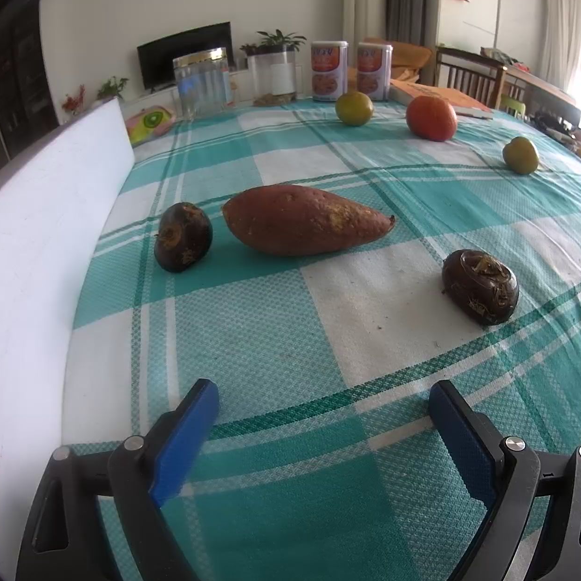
- Dragging the mouse pointer from the dark wrinkly fruit at 184,239 to the sweet potato in this image, which way would it move, left or right?
- right
- To push the dark wrinkly fruit at 184,239 toward the sweet potato, should I put my hand on the left or right side of the dark wrinkly fruit at 184,239, as seen from the camera?
- left
- Starting above the red tomato-looking fruit at 430,115, does the gripper need to move left in the image to reach the yellow-green fruit at 520,153?
- no
- Bucketing x into two bins where bin 0 is the left half, which does the dark brown round tuber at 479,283 fall in, column 1 or column 0?
- column 1
- Turning the photo upside down by spinning it 180 degrees, on which side would the red tomato-looking fruit at 430,115 appear, right or left?
- left
- Which direction should the yellow-green fruit at 520,153 be pushed, toward the camera or away from the camera, so it ends up the same distance from the lens as the dark brown round tuber?
- toward the camera
